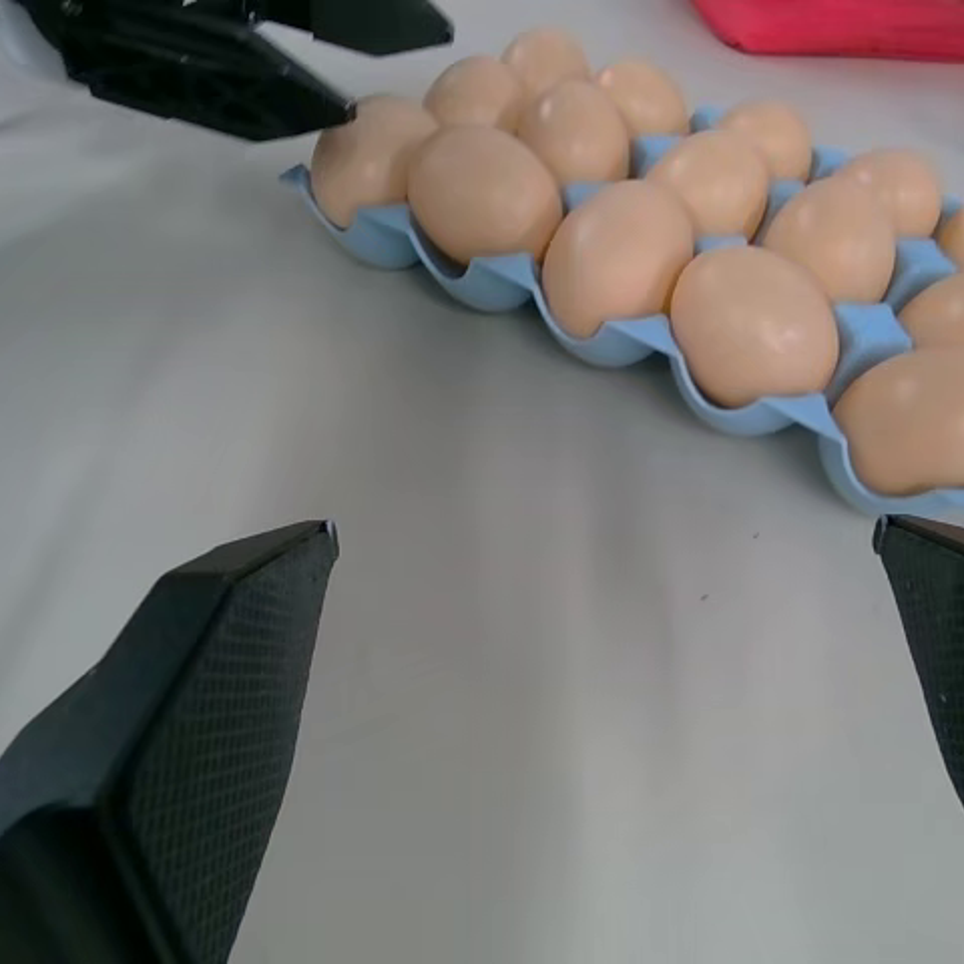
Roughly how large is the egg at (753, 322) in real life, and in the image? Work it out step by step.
Physical size ≈ 4.4 cm
Endpoints: (675, 338), (831, 307)
Size in the image = √((831 - 675)² + (338 - 307)²) = 159 px
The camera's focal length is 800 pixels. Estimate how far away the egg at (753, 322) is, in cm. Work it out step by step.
Depth = focal length × physical size / size in the image = 800 × 4.4 / 159 = 22.1 cm
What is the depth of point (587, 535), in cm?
21.3
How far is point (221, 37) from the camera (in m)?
0.20
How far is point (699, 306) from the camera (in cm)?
21.3
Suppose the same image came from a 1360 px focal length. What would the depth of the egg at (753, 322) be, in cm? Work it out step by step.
Depth = focal length × physical size / size in the image = 1360 × 4.4 / 159 = 37.6 cm
